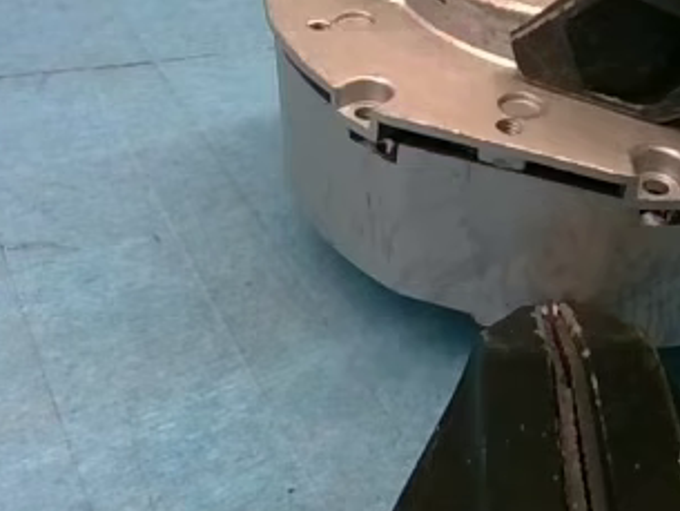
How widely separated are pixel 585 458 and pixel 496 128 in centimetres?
4.1

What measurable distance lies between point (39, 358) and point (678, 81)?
0.300ft

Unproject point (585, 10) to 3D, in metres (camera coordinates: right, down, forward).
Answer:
(0.026, -0.027, 0.091)

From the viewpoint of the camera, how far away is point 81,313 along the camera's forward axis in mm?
133

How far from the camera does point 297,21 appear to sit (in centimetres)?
11.4

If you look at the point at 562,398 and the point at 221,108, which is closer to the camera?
the point at 562,398

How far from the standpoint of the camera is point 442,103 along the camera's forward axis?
9.8 cm

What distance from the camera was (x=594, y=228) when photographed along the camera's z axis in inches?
3.72

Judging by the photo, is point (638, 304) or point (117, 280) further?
point (117, 280)

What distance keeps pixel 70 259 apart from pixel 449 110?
71mm

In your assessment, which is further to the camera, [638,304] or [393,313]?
[393,313]

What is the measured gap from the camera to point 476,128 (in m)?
0.10

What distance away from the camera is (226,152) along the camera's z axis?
164 millimetres

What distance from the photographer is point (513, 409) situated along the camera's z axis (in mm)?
72

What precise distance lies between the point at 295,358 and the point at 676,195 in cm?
5.9

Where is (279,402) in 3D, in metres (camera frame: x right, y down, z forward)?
(-0.008, 0.020, 0.119)

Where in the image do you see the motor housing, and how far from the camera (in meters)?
(518,224), 0.099 meters

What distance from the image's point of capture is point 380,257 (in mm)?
113
